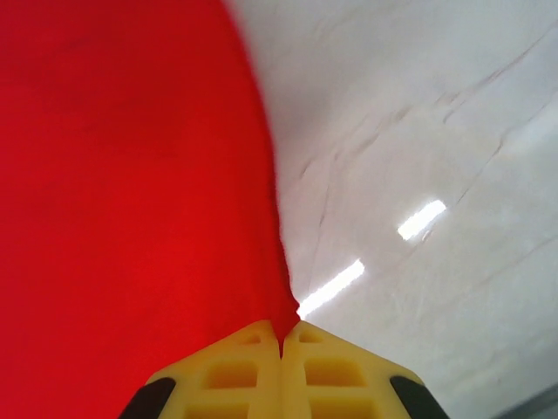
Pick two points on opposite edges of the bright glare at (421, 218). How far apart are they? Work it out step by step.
True size ≈ 2.4 cm
Edge pixels: (401, 236), (441, 202)
Size in the image = √((441 − 401)² + (236 − 202)²) = 52 px
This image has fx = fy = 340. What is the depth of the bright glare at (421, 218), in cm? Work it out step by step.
Distance = focal length × true size ÷ size in the image = 340 × 2.4 ÷ 52 = 15.7 cm
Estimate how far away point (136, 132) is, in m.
0.15
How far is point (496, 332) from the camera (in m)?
0.18
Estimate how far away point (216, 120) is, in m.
0.15
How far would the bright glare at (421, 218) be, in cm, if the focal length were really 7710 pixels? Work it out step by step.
Distance = focal length × true size ÷ size in the image = 7710 × 2.4 ÷ 52 = 355.8 cm
